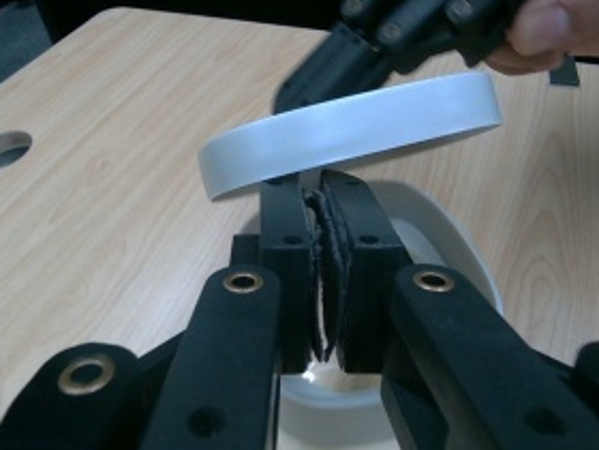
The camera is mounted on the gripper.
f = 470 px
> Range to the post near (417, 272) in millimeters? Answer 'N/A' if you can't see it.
N/A
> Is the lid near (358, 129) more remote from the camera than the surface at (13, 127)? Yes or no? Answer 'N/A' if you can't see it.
No.
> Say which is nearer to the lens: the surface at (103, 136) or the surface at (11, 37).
The surface at (103, 136) sits closer.
